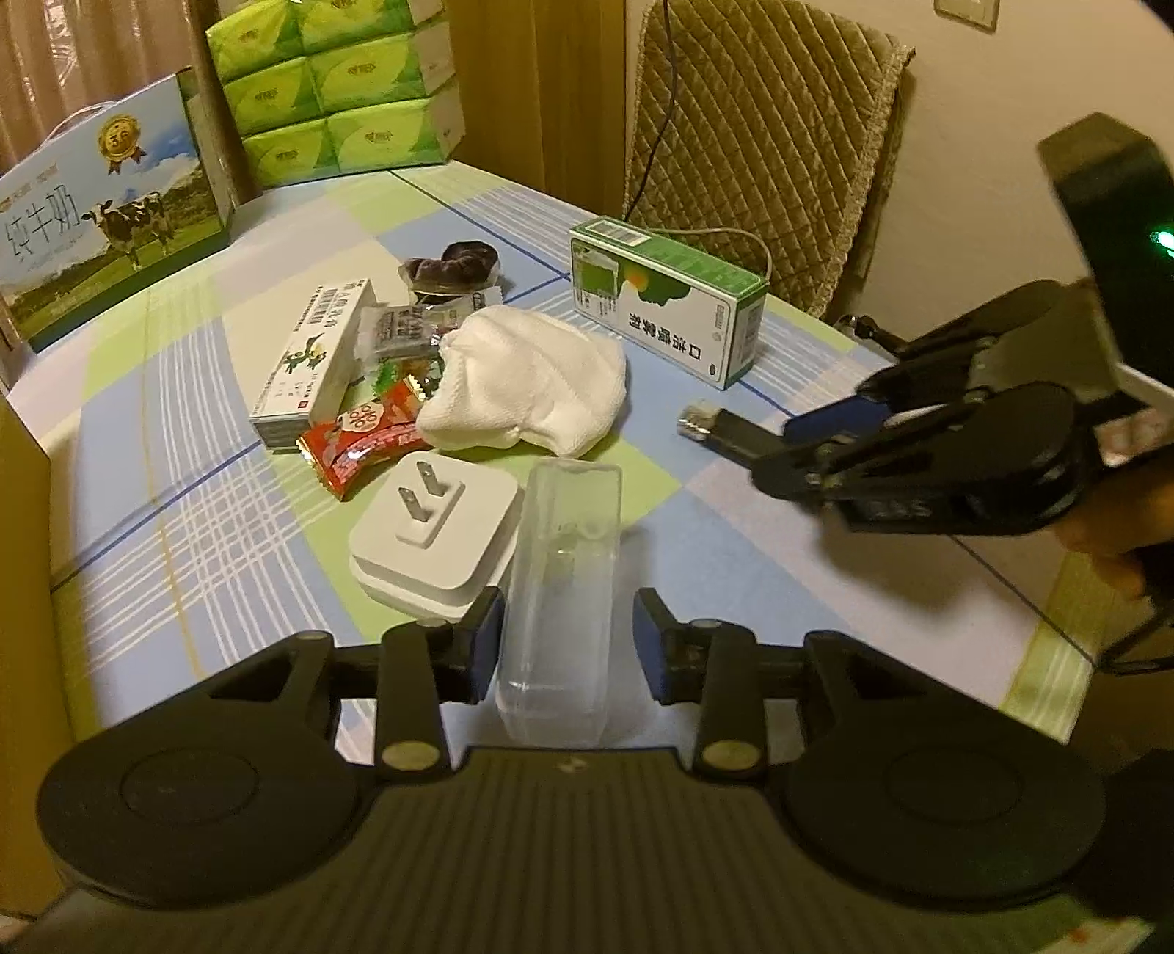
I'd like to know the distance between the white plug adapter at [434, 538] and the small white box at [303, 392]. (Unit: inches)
Roughly 4.9 in.
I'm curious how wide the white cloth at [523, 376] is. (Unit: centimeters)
Roughly 8.6 cm.
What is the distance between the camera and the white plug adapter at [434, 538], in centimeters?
Roughly 19.3 cm.
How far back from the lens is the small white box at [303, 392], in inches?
Roughly 10.0 in.
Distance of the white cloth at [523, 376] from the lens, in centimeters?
Roughly 23.6 cm.
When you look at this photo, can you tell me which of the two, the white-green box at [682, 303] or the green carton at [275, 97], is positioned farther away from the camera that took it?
The green carton.
